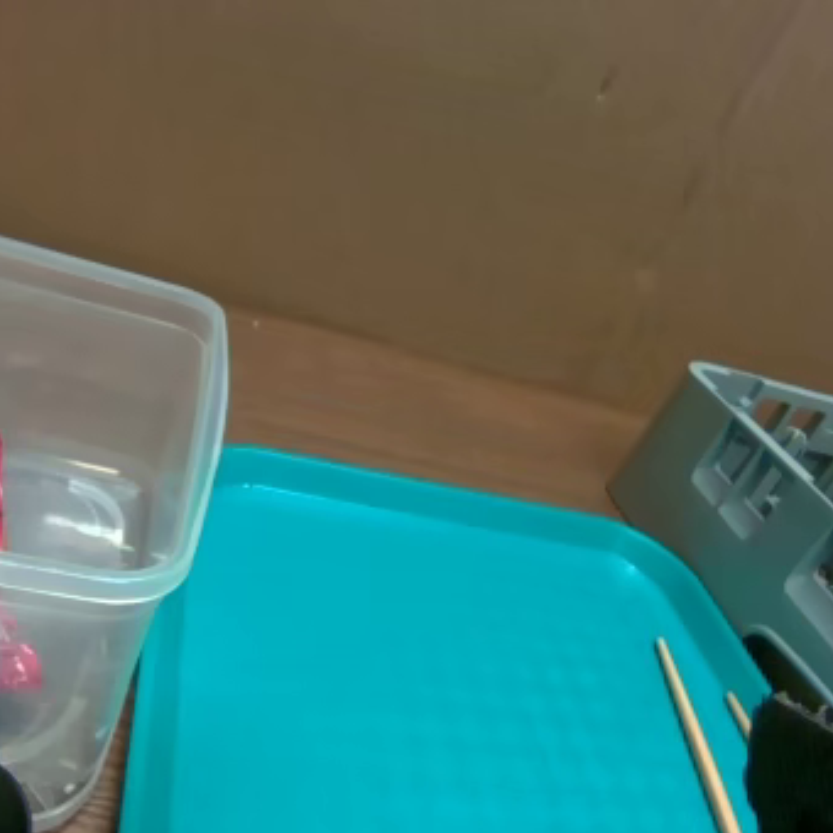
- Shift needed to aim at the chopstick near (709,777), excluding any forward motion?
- 0.145 m right, then 0.207 m down
